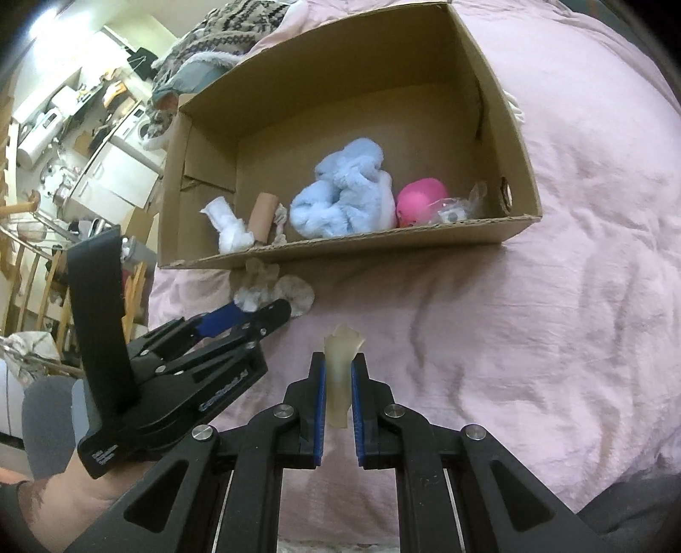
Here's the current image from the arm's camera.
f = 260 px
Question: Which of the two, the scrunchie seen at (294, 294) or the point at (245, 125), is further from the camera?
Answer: the point at (245, 125)

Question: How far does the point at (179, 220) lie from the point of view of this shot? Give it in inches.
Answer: approximately 8.6 inches

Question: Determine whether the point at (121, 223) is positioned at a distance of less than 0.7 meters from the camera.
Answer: no

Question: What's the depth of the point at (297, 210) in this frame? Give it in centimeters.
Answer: approximately 19.8 centimeters

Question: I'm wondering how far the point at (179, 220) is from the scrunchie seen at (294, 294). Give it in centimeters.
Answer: approximately 14.3 centimeters

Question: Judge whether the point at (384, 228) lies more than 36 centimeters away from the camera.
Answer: no

